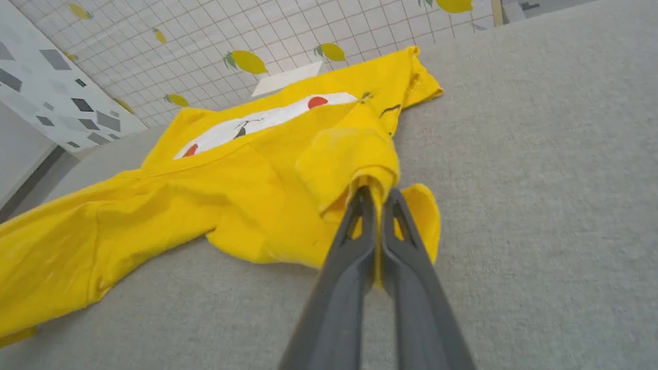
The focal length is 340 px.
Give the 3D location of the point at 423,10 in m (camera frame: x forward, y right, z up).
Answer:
(0.764, 0.226, 0.417)

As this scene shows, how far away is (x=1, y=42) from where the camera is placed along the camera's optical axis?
43.62 inches

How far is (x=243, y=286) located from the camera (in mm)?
240

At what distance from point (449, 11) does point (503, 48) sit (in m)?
0.569

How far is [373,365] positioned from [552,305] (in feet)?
0.296

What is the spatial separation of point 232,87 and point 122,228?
872 millimetres

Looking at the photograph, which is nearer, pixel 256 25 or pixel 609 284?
pixel 609 284

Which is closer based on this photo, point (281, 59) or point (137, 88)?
point (281, 59)

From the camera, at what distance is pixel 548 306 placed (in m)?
0.149

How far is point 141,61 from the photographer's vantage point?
107.8 cm

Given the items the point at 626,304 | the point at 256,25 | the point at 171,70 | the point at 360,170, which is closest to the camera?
the point at 360,170

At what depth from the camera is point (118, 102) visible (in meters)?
1.254

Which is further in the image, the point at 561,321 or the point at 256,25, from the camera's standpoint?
the point at 256,25

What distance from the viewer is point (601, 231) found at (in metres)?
0.155

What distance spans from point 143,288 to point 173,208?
2.59 inches

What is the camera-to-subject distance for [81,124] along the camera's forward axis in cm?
139.7

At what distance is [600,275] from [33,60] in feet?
5.102

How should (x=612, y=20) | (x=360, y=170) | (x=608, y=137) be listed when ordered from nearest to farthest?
(x=360, y=170)
(x=608, y=137)
(x=612, y=20)

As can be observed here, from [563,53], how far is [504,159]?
12.2cm

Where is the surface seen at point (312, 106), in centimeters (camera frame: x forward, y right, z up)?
(31.5, -1.5, 7.3)

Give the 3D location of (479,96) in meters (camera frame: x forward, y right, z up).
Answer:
(0.251, 0.119, 0.069)

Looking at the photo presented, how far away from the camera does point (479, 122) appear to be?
0.234m

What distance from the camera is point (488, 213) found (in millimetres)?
188
